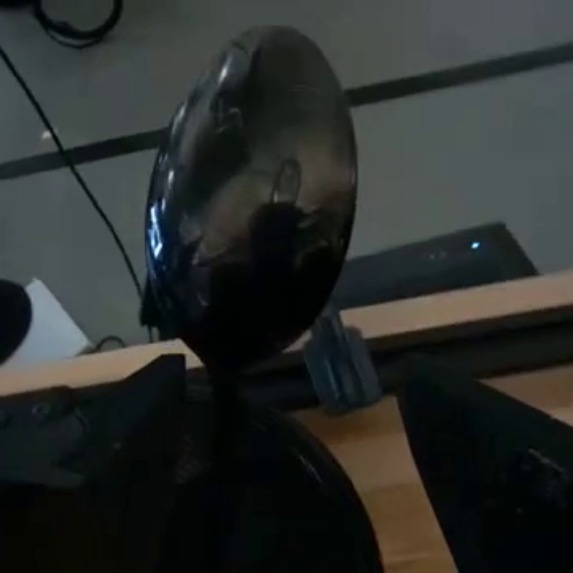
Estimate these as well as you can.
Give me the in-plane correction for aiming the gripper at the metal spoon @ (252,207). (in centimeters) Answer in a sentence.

That's 1.1 cm to the left and 3.7 cm up.

